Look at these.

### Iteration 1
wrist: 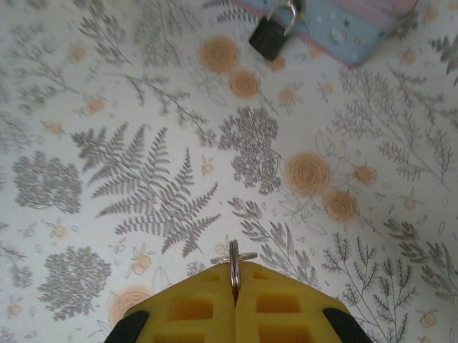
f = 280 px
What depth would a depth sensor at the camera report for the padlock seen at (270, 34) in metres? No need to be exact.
0.26 m


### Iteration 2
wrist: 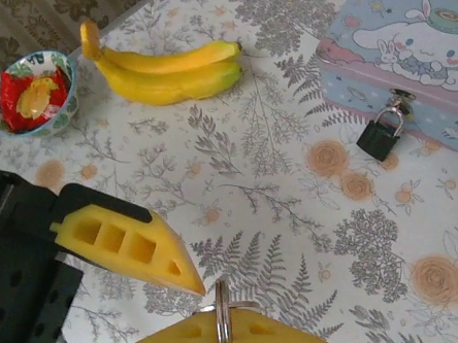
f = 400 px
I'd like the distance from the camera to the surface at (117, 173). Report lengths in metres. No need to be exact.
0.47 m

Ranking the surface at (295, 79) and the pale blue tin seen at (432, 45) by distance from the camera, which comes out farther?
the surface at (295, 79)

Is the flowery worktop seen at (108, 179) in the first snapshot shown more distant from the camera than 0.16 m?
yes

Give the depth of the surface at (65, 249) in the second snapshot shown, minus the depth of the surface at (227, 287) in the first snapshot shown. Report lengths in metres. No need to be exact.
0.09 m

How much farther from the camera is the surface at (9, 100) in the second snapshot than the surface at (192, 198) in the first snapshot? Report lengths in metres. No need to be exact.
0.24 m

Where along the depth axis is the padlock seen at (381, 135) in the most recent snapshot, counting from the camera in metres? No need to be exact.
0.38 m

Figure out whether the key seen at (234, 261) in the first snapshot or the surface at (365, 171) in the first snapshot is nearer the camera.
the key seen at (234, 261) in the first snapshot

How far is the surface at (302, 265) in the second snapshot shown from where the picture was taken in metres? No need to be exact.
0.37 m

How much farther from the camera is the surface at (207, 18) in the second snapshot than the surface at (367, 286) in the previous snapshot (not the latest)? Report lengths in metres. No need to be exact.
0.29 m

